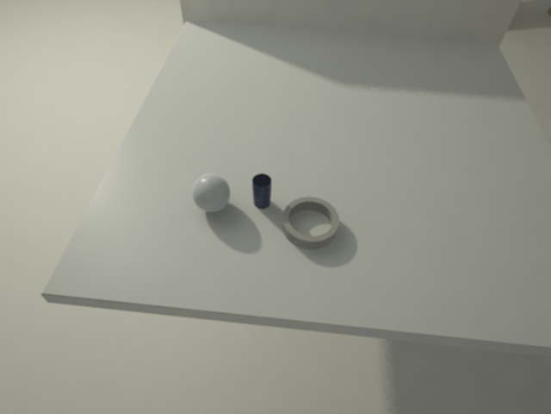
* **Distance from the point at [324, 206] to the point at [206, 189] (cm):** 20.6 cm
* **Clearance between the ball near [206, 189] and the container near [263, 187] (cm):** 3.9 cm
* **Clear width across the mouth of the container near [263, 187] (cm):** 3.2 cm
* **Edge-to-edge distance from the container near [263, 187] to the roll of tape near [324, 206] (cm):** 3.5 cm
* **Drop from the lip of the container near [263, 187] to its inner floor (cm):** 5.5 cm
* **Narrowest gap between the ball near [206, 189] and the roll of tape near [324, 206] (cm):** 9.7 cm
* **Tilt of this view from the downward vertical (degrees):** 40°
